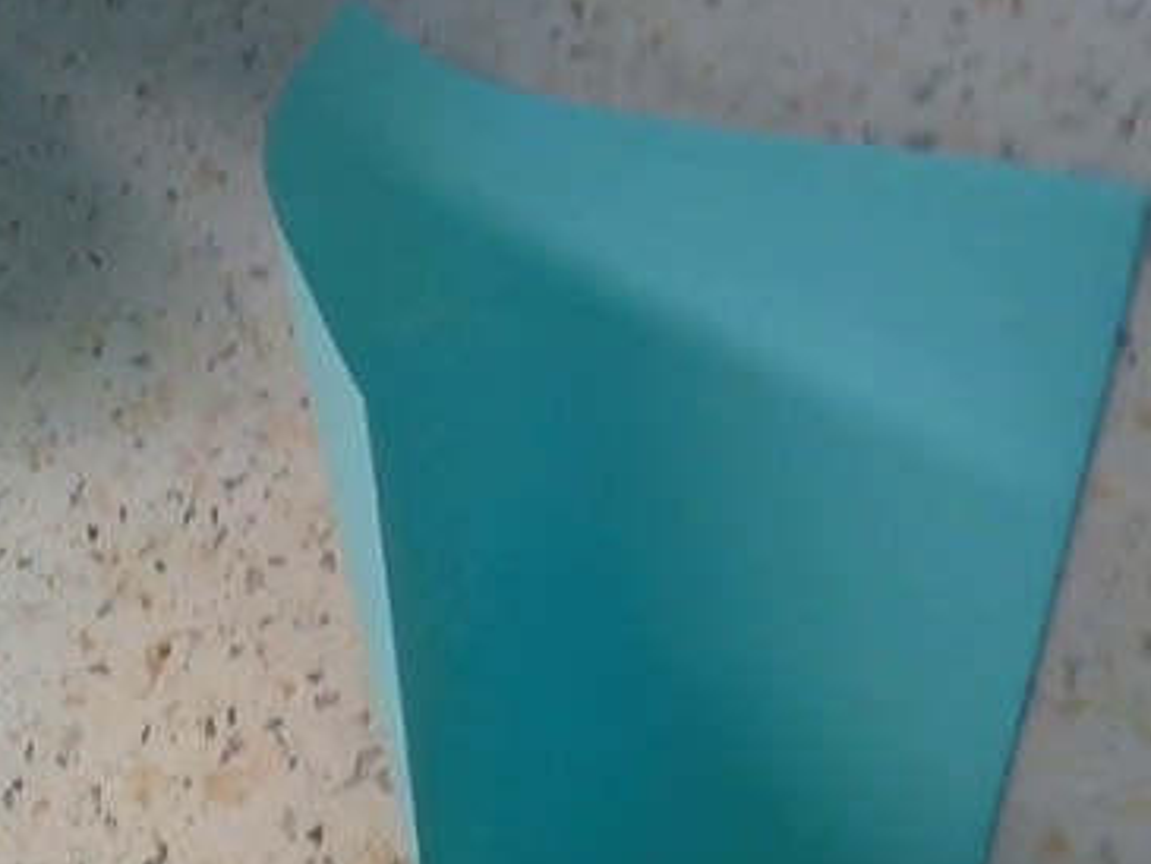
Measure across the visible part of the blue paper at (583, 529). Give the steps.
Actual size ≈ 8.1 cm
Edge pixels: (330, 465), (1039, 645)
Size in pixels = sqrt((1039 - 330)^2 + (645 - 465)^2) = 731 px
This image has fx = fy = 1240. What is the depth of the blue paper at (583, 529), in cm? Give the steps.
Distance from the camera = focal length * actual size / size in pixels = 1240 * 8.1 / 731 = 13.7 cm
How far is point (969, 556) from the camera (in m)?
0.118
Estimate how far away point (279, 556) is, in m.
0.151
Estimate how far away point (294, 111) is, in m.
0.182
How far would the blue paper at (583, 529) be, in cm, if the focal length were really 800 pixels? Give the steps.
Distance from the camera = focal length * actual size / size in pixels = 800 * 8.1 / 731 = 8.9 cm
